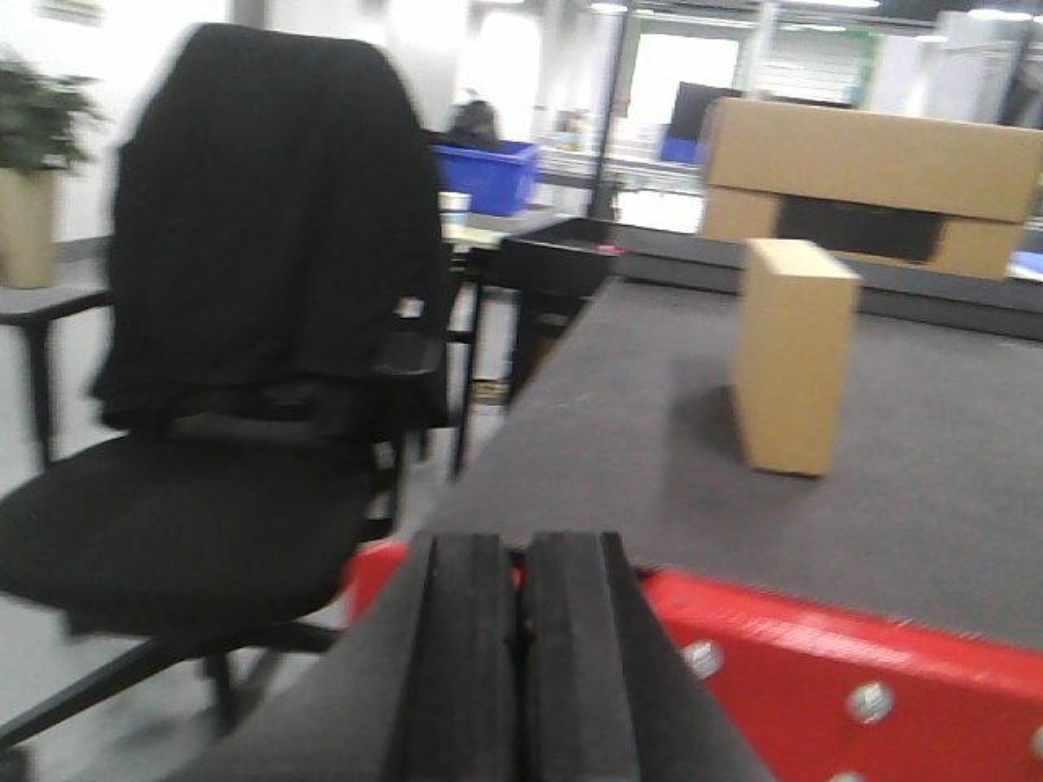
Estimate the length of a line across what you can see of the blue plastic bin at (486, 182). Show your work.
Real size ≈ 14.9 cm
Edges: (486, 152), (486, 212)
Apparent size = 212 − 152 = 60 px
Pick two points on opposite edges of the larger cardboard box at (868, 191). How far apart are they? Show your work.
Real size ≈ 20.9 cm
Edges: (861, 257), (878, 115)
Apparent size = √((878 − 861)² + (257 − 115)²) = 143 px
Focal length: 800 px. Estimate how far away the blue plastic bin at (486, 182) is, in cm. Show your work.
Depth = focal length × real size / apparent size = 800 × 14.9 / 60 = 198.7 cm
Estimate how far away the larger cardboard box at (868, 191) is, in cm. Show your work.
Depth = focal length × real size / apparent size = 800 × 20.9 / 143 = 116.9 cm
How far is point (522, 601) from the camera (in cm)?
9.2
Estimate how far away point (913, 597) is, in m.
0.454
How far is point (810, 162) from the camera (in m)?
1.204
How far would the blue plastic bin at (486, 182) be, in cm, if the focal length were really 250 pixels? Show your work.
Depth = focal length × real size / apparent size = 250 × 14.9 / 60 = 62.1 cm
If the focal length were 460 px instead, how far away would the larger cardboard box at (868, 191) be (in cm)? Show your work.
Depth = focal length × real size / apparent size = 460 × 20.9 / 143 = 67.2 cm
